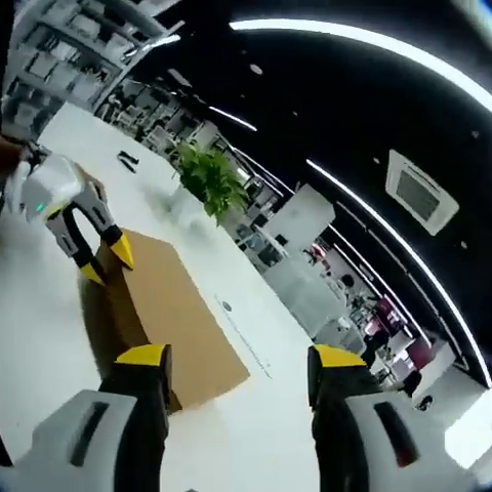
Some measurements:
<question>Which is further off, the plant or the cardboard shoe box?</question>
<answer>plant</answer>
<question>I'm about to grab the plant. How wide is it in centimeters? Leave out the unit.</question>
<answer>19.0</answer>
